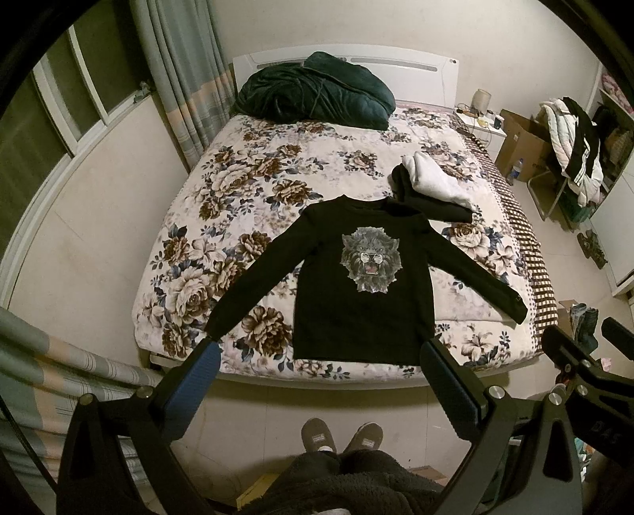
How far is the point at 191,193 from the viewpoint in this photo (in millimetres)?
1170

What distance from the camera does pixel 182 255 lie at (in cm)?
97.3

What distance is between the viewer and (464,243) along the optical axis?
35.31 inches

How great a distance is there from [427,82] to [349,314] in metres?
2.04

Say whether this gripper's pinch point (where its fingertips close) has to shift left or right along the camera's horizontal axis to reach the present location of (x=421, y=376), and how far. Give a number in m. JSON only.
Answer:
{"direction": "right", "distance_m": 0.364}

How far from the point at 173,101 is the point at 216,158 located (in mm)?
542

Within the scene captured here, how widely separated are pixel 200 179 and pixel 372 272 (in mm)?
1079

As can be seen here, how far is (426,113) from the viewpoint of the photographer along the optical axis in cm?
156.7

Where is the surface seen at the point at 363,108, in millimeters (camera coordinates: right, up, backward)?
(309, 1042, -1315)

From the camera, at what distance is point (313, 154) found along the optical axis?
1.24 metres

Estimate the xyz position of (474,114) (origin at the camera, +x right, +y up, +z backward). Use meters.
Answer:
(1.523, 1.481, -1.611)

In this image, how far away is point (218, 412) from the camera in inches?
42.86

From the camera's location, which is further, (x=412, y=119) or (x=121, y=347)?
(x=412, y=119)

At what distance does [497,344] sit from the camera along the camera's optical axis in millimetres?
710

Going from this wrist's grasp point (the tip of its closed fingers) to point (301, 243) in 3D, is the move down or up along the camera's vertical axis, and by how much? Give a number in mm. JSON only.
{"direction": "up", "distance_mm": 131}

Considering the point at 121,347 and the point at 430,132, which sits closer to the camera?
the point at 121,347

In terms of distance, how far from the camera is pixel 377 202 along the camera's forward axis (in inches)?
40.28

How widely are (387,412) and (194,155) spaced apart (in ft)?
6.75

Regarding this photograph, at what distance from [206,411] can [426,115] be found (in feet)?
8.50

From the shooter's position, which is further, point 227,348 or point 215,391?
point 215,391

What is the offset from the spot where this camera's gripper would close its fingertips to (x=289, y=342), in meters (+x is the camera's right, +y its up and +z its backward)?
(-0.093, -0.217, -0.662)

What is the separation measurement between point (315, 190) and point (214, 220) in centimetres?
49.4

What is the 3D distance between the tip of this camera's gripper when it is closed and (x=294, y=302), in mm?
716

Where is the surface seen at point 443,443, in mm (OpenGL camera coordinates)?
(680, -939, -914)

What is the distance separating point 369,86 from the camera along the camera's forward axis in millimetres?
1358
